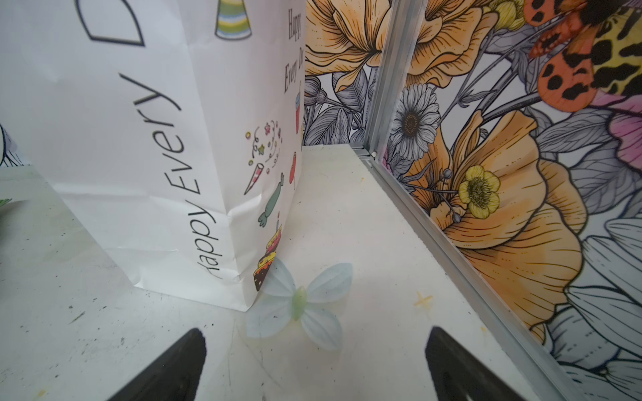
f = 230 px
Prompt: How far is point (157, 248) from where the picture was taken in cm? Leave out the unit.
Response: 16.6

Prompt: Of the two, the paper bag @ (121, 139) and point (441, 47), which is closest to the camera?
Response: paper bag @ (121, 139)

